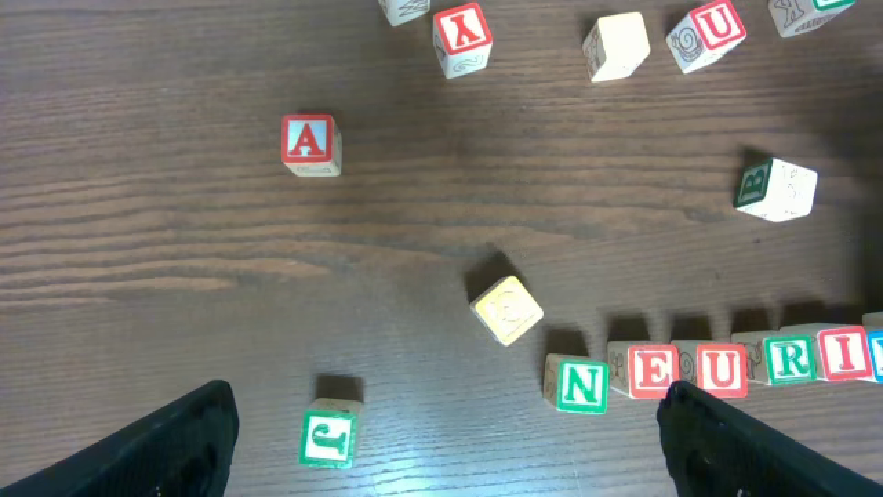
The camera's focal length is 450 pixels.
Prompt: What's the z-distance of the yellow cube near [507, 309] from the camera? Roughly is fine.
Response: 26 cm or so.

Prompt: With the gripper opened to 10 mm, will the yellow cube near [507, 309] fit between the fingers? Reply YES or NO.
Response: NO

